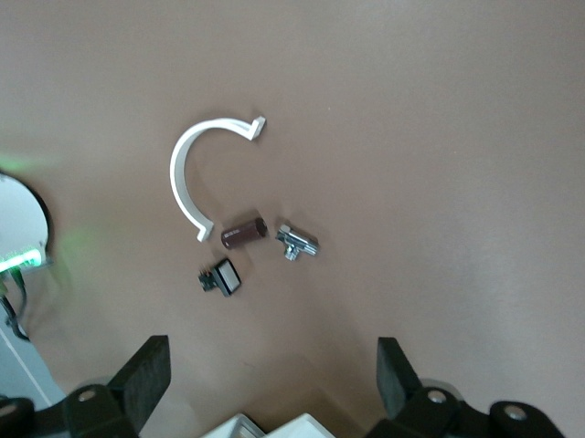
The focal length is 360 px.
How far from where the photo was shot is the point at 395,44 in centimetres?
38.5

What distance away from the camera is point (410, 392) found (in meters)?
0.113

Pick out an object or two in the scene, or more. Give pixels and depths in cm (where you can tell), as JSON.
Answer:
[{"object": "brown table", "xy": [430, 138], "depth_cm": 40.7}, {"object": "curved white plastic half-ring clip", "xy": [178, 173]}, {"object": "small silver metal fitting", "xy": [298, 243], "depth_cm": 48.3}, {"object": "small dark brown ribbed block", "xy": [242, 231], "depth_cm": 49.4}]

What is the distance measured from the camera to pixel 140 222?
566 millimetres

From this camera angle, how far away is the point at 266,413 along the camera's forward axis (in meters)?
0.637

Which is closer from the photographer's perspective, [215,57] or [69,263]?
[215,57]

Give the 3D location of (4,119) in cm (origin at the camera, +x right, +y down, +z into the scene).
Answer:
(-47.4, -16.8, 57.2)

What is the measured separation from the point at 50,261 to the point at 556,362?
828mm

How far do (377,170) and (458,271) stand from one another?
0.546 feet

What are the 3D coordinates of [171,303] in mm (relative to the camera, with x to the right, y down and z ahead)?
(-214, 139, 608)

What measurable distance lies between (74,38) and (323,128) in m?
0.372

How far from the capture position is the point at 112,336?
0.680m

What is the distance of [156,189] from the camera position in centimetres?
53.6

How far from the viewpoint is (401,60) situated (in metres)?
0.389

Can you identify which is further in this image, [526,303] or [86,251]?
[86,251]

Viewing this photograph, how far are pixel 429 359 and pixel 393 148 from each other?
30.9 cm

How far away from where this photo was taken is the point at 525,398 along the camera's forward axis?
1.592 ft

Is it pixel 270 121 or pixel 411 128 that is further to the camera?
pixel 270 121
